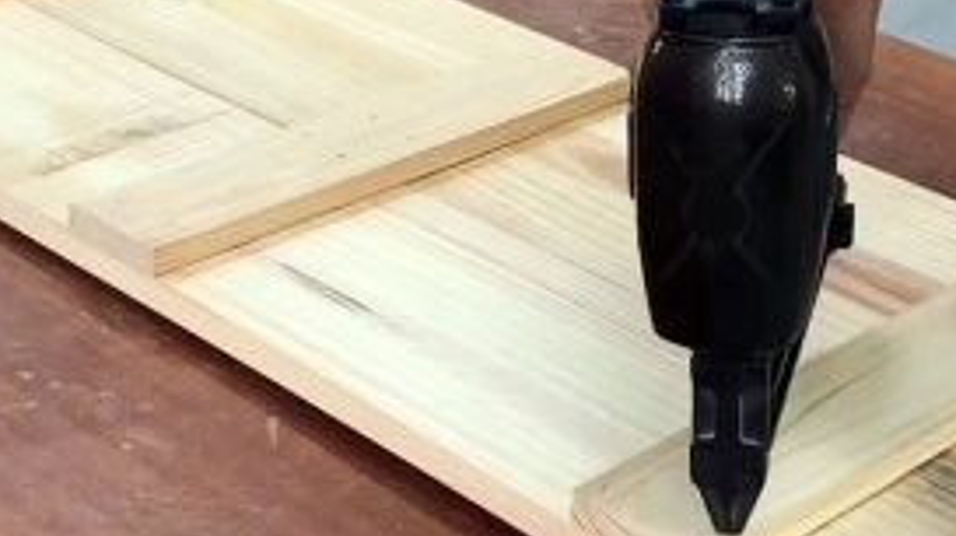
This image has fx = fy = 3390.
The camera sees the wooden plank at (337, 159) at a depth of 1.88 metres.
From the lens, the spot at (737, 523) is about 1.58 metres away.
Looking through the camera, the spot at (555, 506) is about 1.62 metres away.
